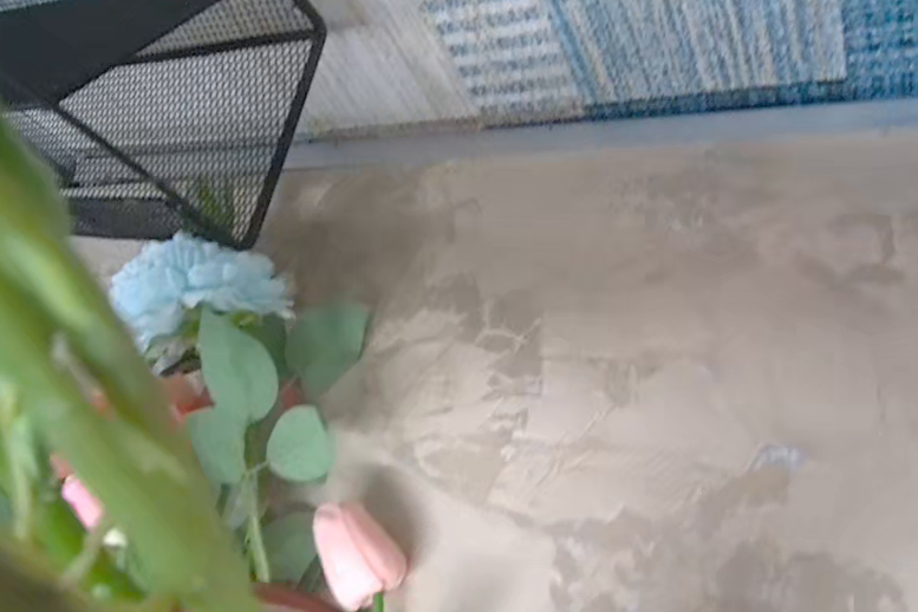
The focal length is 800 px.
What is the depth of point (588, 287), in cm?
38.0
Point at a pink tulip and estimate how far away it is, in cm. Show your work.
Pixel: (364, 562)
Opposite edges: (324, 505), (379, 593)
Size in pixels = √((379 − 324)² + (593 − 505)²) = 104 px
Physical size ≈ 4.5 cm
Depth = focal length × physical size / size in pixels = 800 × 4.5 / 104 = 34.6 cm
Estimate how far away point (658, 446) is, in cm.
33.1
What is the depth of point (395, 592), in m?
0.361
